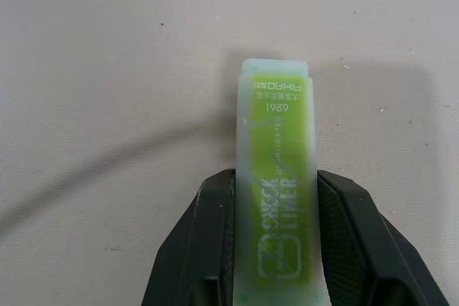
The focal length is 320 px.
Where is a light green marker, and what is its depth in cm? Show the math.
Pixel: (276, 202)
Opposite edges: (237, 202), (316, 202)
Span in the image = 316 - 237 = 79 px
Actual span ≈ 2.2 cm
Distance from the camera = focal length · actual span / span in the image = 320 · 2.2 / 79 = 8.9 cm
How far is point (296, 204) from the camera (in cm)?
8.8
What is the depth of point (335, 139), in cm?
11.0
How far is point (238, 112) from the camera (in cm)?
10.2
